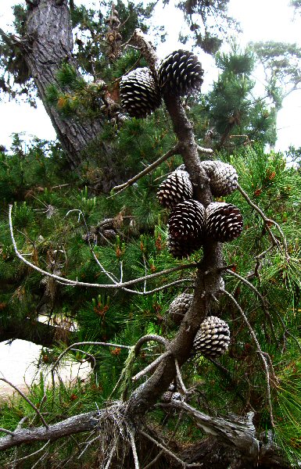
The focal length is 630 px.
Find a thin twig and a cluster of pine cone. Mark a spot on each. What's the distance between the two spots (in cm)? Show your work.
Thin twig: at (99, 286), depth: about 130.8 cm
Cluster of pine cone: at (195, 213), depth: about 128.5 cm
Gap across the image: about 24.7 cm
Depth gap = 130.8 - 128.5 = 2.3 cm
Total distance = sqrt(gap across the image^2 + depth gap^2) = sqrt(24.7^2 + 2.3^2) = 24.8 cm
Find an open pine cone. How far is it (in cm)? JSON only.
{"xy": [186, 228], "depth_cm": 127.0}
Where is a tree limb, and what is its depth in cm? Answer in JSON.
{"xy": [146, 170], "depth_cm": 132.5}
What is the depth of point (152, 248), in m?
1.930
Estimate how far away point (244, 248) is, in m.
1.698
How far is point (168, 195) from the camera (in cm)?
131.6
